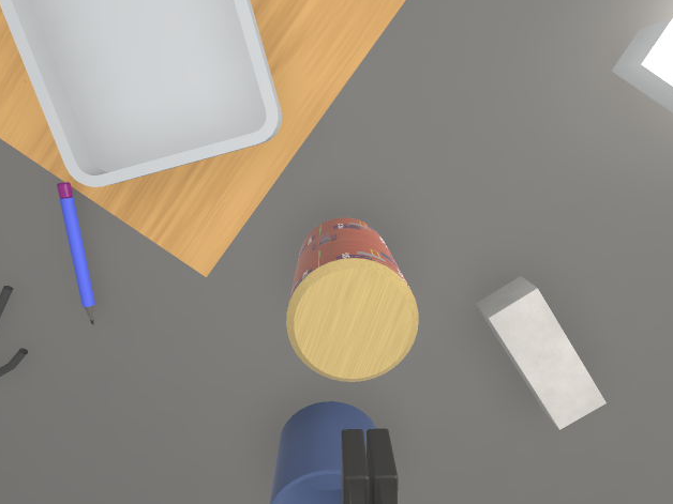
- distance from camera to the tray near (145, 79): 31 centimeters
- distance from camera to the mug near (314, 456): 31 centimeters
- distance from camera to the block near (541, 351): 34 centimeters
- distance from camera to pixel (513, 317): 33 centimeters
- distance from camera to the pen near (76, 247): 33 centimeters
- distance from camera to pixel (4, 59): 31 centimeters
